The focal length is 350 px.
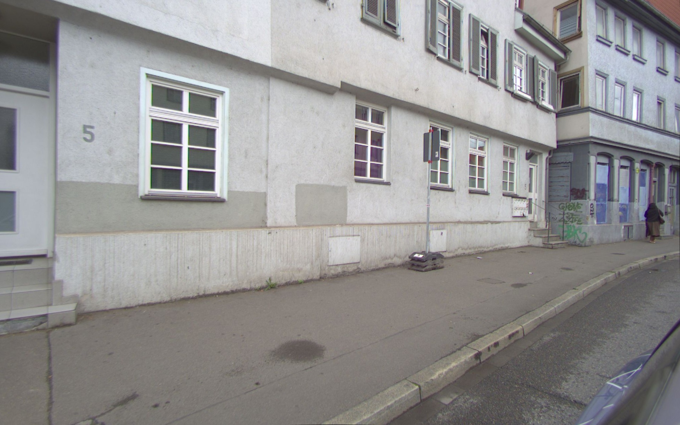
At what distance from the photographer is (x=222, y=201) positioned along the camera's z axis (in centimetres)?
541

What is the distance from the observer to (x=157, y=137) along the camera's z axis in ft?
16.0

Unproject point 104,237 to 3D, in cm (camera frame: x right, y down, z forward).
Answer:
(-282, 34, 430)

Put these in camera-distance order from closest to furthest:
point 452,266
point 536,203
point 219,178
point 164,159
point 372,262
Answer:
point 164,159 < point 219,178 < point 372,262 < point 452,266 < point 536,203

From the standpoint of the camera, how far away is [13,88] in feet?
14.9

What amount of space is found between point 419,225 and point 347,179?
2.38 metres

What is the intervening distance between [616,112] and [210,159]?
15834 millimetres

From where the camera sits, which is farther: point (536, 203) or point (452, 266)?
point (536, 203)

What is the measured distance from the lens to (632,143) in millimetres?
14299

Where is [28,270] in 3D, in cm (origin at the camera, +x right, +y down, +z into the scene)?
(-354, 68, 405)

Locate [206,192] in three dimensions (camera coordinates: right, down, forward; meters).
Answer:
(-1.95, -0.23, 5.32)

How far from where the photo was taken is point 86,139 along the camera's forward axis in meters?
4.31

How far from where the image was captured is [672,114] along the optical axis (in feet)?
54.7

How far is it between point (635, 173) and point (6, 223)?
787 inches

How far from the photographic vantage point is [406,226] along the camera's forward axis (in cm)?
803

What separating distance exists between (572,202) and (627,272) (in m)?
5.83

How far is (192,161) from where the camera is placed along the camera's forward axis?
17.0 ft

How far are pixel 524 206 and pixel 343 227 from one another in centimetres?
824

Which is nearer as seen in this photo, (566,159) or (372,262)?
(372,262)

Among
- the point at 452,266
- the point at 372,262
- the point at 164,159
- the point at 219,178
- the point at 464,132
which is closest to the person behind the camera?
the point at 164,159

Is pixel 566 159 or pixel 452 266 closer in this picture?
pixel 452 266

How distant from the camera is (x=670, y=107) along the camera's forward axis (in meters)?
16.6

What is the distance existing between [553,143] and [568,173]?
1.66 metres
